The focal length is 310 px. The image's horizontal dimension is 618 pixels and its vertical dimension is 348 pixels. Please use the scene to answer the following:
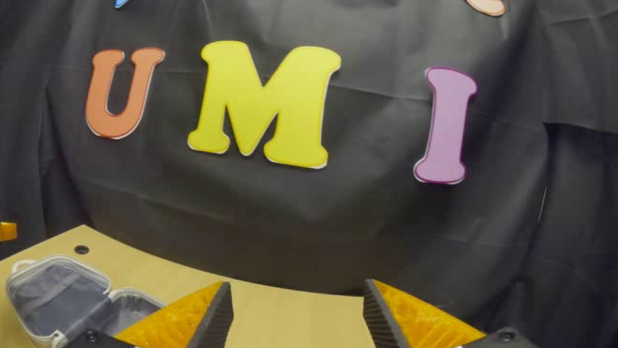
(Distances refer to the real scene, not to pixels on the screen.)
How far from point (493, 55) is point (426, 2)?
9.63 inches

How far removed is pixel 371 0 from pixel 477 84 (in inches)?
14.75

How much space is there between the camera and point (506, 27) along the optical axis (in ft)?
2.219

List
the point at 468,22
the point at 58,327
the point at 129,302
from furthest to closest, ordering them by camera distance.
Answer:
1. the point at 468,22
2. the point at 129,302
3. the point at 58,327

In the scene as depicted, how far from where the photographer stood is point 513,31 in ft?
2.216

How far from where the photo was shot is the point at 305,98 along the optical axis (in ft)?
2.438

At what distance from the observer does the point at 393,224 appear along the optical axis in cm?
77.6

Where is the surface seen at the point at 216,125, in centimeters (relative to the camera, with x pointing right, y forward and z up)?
(-23.7, 76.9, 14.4)

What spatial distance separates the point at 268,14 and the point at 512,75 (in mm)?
696

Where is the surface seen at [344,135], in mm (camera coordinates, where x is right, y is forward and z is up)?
(89, 750, 109)

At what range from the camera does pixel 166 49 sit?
0.752 m

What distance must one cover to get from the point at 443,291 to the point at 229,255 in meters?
0.634

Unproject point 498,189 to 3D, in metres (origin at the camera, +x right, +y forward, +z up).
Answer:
(0.524, 0.747, -0.041)

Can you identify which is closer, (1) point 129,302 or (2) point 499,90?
(1) point 129,302

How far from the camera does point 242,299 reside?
724mm

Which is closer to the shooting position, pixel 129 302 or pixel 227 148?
pixel 129 302

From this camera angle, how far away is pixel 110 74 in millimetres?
768

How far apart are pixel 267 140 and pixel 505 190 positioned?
669 mm

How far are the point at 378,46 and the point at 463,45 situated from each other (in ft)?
0.797

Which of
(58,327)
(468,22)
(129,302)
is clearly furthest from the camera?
(468,22)

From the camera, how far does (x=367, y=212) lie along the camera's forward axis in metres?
0.772

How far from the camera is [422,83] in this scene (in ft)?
2.365
